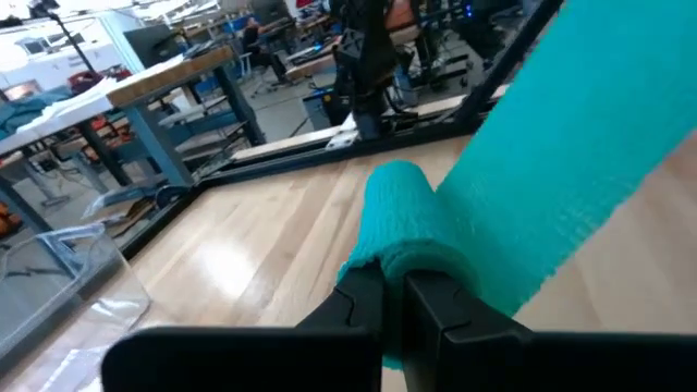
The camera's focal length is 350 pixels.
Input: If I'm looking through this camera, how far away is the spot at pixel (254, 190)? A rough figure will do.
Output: 61 centimeters.
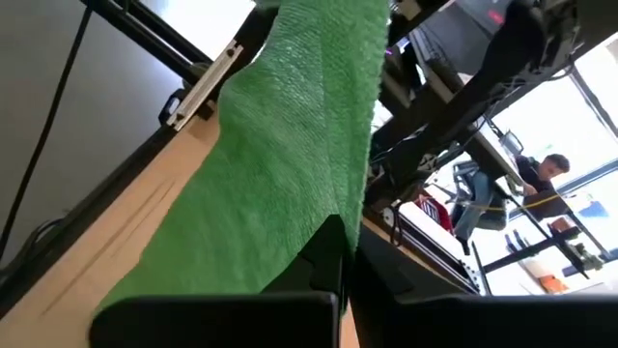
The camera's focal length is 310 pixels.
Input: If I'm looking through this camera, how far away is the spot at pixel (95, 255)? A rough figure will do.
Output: 28 centimeters.
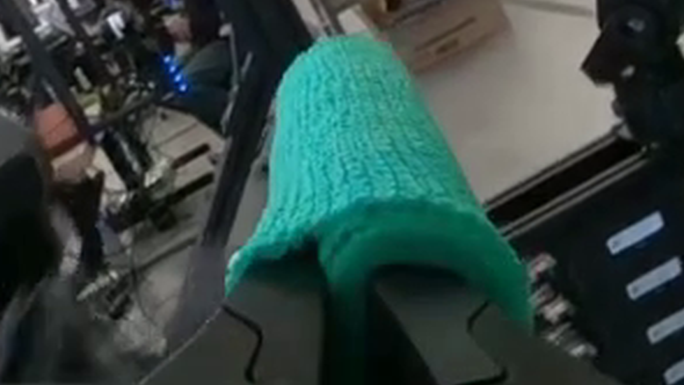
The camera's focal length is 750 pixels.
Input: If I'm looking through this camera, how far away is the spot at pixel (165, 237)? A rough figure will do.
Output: 310 centimeters.
